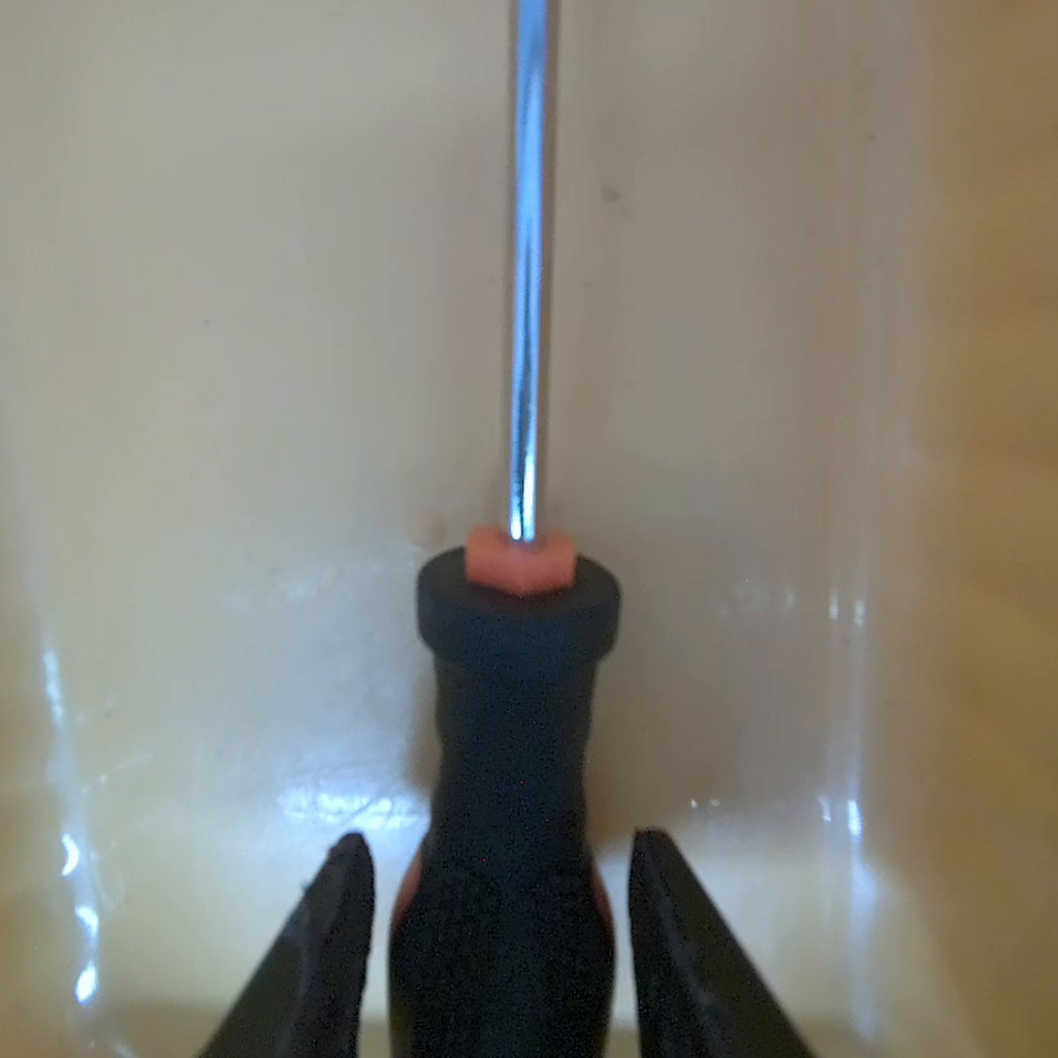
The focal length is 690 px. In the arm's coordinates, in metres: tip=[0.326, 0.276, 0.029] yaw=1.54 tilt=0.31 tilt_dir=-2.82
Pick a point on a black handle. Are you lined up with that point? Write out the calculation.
Black handle: at (511, 731)
Going straight down, the gripper lands at: (510, 852)
Offset right in the image ≈ 0.001 m
Offset up in the image ≈ 0.021 m
Image right, in the arm's axes = (cos(yaw), sin(yaw)) = (cos(1.54), sin(1.54)) = (0.031, 1.000)
Image up, in the arm's axes = (-sin(yaw), cos(yaw)) = (-1.000, 0.031)
Move = offset right · image right + offset up · image up = 0.001 · (0.031, 1.000) + 0.021 · (-1.000, 0.031) = (-0.021, 0.002) m
New position = tip + move = (0.326, 0.276) + (-0.021, 0.002) = (0.305, 0.278) m
Length of the move = √((-0.021)² + 0.002²) = 0.021 m
Lined up (within 0.02 m)? 0.021 ≥ 0.02, so no
